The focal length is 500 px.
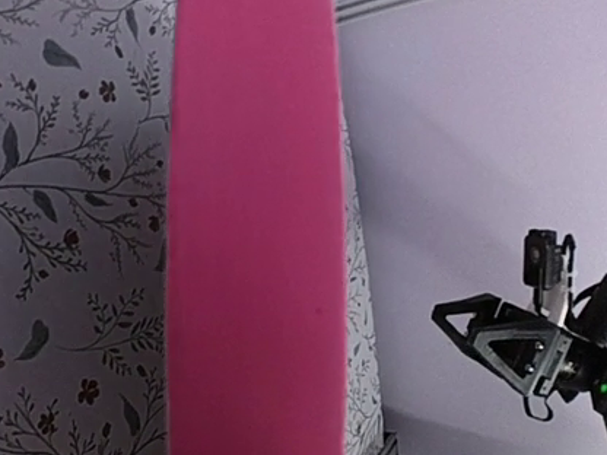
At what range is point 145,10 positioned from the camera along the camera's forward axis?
1.184ft

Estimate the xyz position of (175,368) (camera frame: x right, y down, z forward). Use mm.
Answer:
(-14, 16, 53)

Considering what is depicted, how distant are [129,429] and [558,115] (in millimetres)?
702

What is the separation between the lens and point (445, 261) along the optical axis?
0.758m

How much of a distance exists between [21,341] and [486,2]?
2.577 feet

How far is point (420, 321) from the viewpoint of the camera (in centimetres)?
77.8

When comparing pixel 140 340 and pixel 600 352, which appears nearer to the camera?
pixel 140 340

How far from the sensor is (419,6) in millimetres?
762

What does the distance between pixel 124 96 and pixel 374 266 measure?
55.4cm

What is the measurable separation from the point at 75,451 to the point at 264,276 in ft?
0.868

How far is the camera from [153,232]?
1.125ft

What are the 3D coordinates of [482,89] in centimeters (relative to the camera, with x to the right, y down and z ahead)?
(28.2, -21.4, 72.8)

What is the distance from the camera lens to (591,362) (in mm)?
444

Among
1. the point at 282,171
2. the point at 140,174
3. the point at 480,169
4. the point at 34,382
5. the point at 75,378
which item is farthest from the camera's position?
the point at 480,169

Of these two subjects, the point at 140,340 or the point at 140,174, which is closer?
the point at 140,340

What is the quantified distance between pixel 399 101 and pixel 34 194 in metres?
0.639

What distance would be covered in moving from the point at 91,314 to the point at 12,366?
65mm

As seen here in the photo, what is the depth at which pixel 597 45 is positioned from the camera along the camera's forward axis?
645 mm

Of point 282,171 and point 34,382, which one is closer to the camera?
point 282,171

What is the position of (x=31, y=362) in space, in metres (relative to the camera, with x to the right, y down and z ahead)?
(-0.147, 0.074, 0.236)

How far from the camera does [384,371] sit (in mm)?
803

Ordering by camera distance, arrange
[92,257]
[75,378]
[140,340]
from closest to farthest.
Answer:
[75,378] < [92,257] < [140,340]

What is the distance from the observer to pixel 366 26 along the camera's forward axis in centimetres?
80.1
